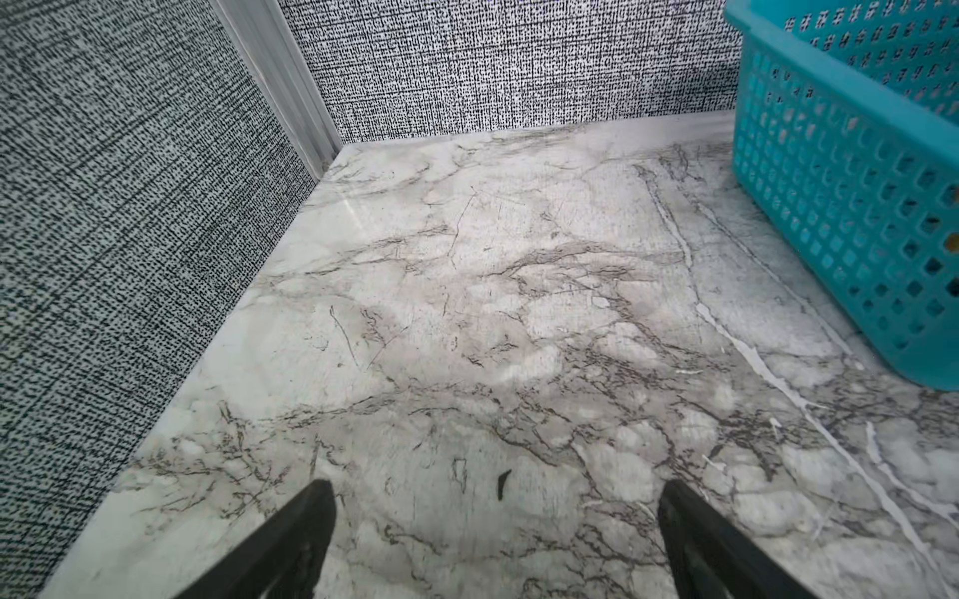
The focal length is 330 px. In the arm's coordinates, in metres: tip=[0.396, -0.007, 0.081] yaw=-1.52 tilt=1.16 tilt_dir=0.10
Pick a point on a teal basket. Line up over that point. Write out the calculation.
Teal basket: pixel (847, 105)
Where the gripper would land: (510, 533)
Gap right in the picture: about 0.159 m
Gap up in the picture: about 0.132 m
Picture right, in the arm's axes = (cos(yaw), sin(yaw)) = (cos(-1.52), sin(-1.52)) = (0.051, -0.999)
Picture up, in the arm's axes = (-sin(yaw), cos(yaw)) = (0.999, 0.051)
Move = gap right * picture right + gap up * picture up = 0.159 * (0.051, -0.999) + 0.132 * (0.999, 0.051) = (0.140, -0.152) m
New position = tip + move = (0.396, -0.007) + (0.140, -0.152) = (0.536, -0.159) m
Distance to move = sqrt(0.140^2 + (-0.152)^2) = 0.207 m
Lined up to begin with (within 0.02 m)? 0.207 >= 0.02, so no
